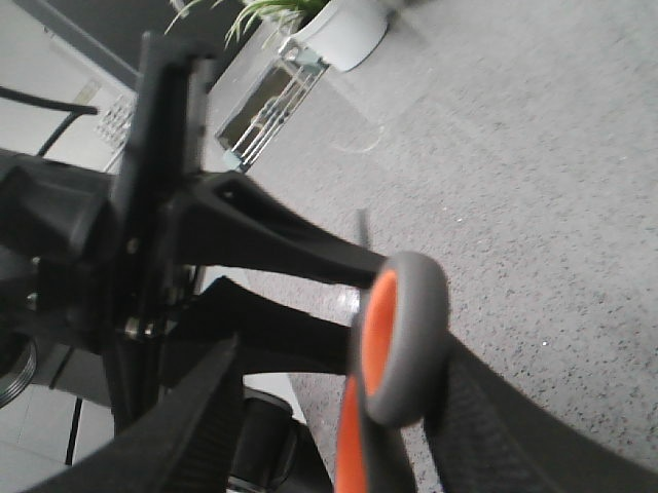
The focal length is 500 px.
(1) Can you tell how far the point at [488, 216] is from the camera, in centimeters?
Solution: Approx. 49.9 cm.
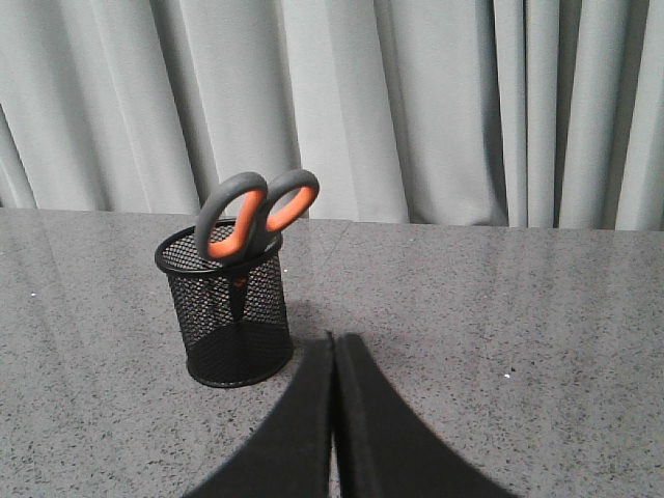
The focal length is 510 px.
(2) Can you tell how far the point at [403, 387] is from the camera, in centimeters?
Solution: Approx. 35.2 cm.
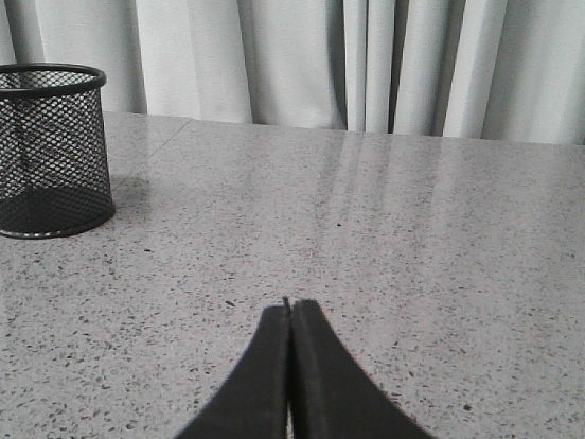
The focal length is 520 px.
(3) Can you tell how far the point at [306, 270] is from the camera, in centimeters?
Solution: Approx. 31.7 cm.
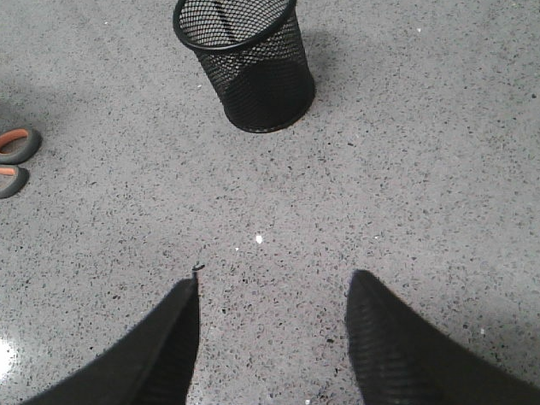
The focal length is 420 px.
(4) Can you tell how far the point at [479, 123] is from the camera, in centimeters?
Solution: Approx. 30.4 cm.
